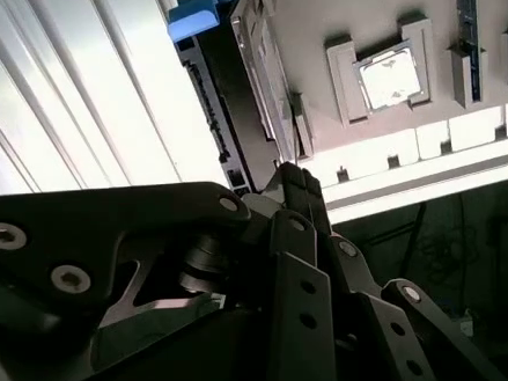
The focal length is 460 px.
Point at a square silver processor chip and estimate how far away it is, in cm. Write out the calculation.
Pixel: (388, 74)
Opposite edges: (361, 86), (415, 69)
Apparent span = √((415 - 361)² + (86 - 69)²) = 57 px
True span ≈ 3.5 cm
Depth = focal length · true span / apparent span = 460 · 3.5 / 57 = 28.2 cm
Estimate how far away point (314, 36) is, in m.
0.294
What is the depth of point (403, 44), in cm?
28.6
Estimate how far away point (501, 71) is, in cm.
30.3
